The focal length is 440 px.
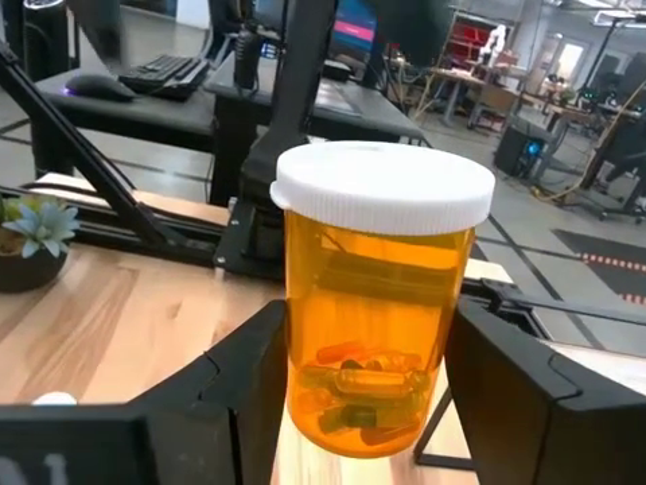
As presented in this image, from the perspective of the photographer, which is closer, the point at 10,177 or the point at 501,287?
the point at 501,287

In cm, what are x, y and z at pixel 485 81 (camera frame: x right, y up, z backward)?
(184.1, 182.4, -493.9)

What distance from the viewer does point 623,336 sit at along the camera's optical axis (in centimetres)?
229.7

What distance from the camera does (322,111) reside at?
0.90 metres

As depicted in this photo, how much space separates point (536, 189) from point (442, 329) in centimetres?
473.8

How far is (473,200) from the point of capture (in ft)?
0.26

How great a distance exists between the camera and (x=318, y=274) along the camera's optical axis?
88mm

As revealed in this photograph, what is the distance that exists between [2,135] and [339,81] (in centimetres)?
244.1

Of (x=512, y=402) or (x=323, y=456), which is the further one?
(x=323, y=456)

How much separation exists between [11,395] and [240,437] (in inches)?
14.69

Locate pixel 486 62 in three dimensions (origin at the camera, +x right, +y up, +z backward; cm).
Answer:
(184.1, 202.2, -489.7)

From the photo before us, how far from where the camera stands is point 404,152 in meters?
0.10

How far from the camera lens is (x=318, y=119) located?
2.927 ft

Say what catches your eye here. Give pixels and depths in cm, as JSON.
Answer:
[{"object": "large orange bottle", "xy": [374, 303], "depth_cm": 8.7}]

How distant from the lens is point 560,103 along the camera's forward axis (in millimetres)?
4426

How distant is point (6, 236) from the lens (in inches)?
15.60

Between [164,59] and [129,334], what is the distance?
974mm

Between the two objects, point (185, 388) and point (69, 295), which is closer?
point (185, 388)
